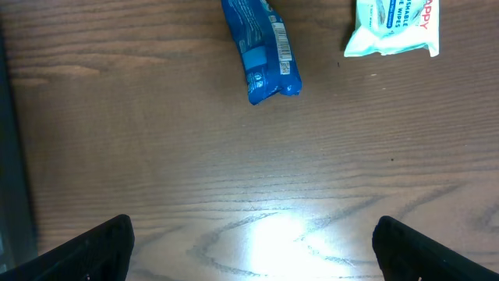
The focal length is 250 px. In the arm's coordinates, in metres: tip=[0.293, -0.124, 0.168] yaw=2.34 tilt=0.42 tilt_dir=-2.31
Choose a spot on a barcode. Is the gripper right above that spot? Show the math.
Barcode: at (279, 30)
Going straight down, the gripper lands at: (255, 167)
Offset right in the picture ~ 0.021 m
Offset up in the picture ~ 0.131 m
Picture right, in the arm's axes = (cos(yaw), sin(yaw)) = (cos(2.34), sin(2.34)) = (-0.696, 0.718)
Picture up, in the arm's axes = (-sin(yaw), cos(yaw)) = (-0.718, -0.696)
Move = offset right * picture right + offset up * picture up = 0.021 * (-0.696, 0.718) + 0.131 * (-0.718, -0.696) = (-0.109, -0.076) m
Goal = tip + move = (0.293, -0.124) + (-0.109, -0.076) = (0.184, -0.200) m
Length of the move = sqrt((-0.109)**2 + (-0.076)**2) = 0.133 m
Lined up (within 0.02 m)? 0.133 >= 0.02, so no
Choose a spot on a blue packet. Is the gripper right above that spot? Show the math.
Blue packet: at (255, 23)
Going straight down, the gripper lands at: (255, 167)
Offset right in the picture ~ -0.002 m
Offset up in the picture ~ 0.138 m
Picture right, in the arm's axes = (cos(yaw), sin(yaw)) = (cos(2.34), sin(2.34)) = (-0.696, 0.718)
Picture up, in the arm's axes = (-sin(yaw), cos(yaw)) = (-0.718, -0.696)
Move = offset right * picture right + offset up * picture up = -0.002 * (-0.696, 0.718) + 0.138 * (-0.718, -0.696) = (-0.098, -0.097) m
Goal = tip + move = (0.293, -0.124) + (-0.098, -0.097) = (0.195, -0.221) m
Length of the move = sqrt((-0.098)**2 + (-0.097)**2) = 0.138 m
Lined up (within 0.02 m)? 0.138 >= 0.02, so no
